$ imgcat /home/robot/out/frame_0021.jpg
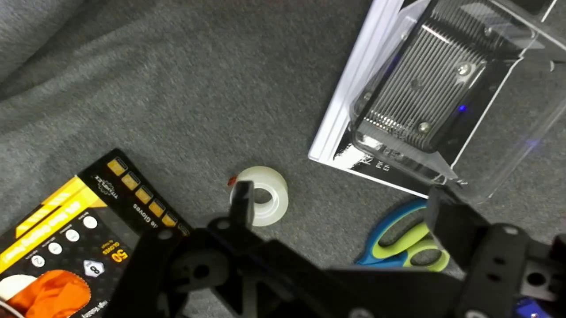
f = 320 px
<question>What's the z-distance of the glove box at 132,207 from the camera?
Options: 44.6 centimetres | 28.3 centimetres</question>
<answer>28.3 centimetres</answer>
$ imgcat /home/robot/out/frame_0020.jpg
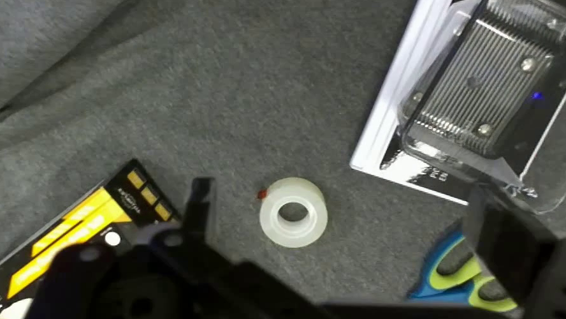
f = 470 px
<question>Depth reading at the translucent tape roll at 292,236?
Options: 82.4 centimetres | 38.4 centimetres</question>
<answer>38.4 centimetres</answer>
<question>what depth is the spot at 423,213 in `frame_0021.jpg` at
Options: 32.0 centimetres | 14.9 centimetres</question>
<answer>32.0 centimetres</answer>
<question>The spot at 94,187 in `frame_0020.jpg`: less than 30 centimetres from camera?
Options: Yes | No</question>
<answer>No</answer>
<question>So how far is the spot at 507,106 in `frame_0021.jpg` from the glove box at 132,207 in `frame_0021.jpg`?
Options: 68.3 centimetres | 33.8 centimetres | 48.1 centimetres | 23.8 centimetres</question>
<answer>33.8 centimetres</answer>
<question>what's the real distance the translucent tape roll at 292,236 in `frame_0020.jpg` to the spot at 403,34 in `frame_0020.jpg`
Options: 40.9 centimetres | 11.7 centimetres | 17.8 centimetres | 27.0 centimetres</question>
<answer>17.8 centimetres</answer>
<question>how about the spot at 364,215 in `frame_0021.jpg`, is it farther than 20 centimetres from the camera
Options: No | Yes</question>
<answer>Yes</answer>
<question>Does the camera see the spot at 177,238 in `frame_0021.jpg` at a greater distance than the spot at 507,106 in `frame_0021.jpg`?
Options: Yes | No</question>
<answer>No</answer>
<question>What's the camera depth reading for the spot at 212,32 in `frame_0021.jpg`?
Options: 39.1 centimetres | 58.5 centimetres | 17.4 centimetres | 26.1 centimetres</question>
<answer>26.1 centimetres</answer>
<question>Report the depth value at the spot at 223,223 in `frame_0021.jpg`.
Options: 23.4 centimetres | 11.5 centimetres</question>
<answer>11.5 centimetres</answer>
